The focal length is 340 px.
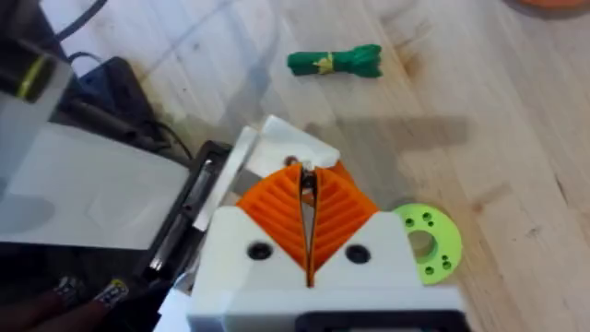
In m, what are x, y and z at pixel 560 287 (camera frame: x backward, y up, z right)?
(-0.364, -0.136, 0.283)

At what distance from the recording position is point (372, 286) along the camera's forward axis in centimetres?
11.3

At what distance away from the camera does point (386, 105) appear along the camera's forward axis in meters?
0.37

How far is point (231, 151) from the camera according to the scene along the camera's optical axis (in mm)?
204

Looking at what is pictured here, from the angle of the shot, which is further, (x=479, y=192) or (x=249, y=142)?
(x=479, y=192)

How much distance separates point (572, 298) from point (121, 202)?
45.0cm

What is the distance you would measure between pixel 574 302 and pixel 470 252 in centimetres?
12.0

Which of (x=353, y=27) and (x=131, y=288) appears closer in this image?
(x=353, y=27)

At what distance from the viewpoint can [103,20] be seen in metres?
0.41

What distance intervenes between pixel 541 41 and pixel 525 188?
0.15m

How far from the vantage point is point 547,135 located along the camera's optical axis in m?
0.35

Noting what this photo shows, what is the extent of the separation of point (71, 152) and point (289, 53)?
0.27 metres

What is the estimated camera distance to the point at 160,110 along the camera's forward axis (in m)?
0.41

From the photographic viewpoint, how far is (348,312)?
102 millimetres

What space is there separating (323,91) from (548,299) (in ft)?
1.10

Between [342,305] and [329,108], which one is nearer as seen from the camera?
[342,305]

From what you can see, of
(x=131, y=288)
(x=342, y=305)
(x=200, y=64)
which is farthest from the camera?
(x=131, y=288)

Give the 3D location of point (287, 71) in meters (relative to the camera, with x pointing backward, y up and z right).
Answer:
(-0.380, 0.101, -0.013)

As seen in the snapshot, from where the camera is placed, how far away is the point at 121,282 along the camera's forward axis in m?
1.35

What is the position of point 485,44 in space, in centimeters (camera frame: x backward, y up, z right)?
(-34.5, 12.0, 19.1)

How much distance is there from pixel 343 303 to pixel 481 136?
1.038ft

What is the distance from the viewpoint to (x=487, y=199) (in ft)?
1.19

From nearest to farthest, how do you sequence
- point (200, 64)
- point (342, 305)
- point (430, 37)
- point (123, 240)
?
point (342, 305) → point (123, 240) → point (430, 37) → point (200, 64)
